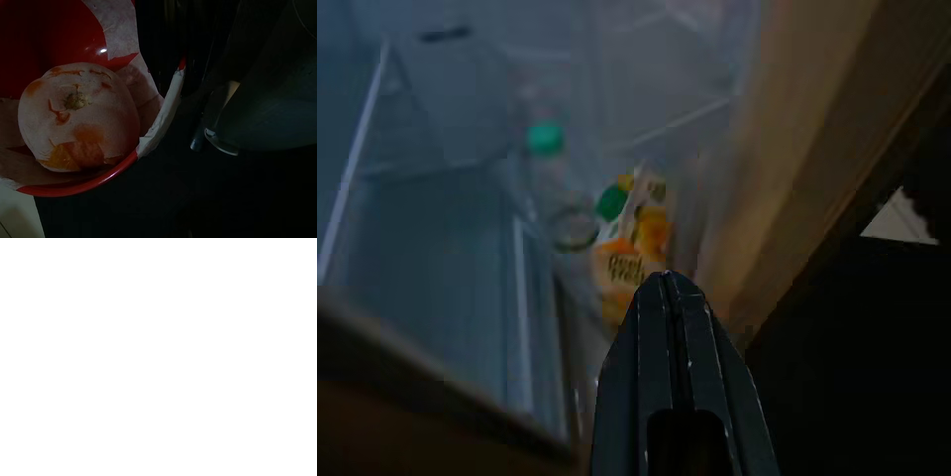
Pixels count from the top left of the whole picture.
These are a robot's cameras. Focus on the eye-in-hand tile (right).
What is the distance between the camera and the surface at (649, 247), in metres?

about 0.338 metres

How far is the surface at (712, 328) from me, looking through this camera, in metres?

about 0.079 metres

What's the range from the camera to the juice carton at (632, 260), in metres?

about 0.351 metres

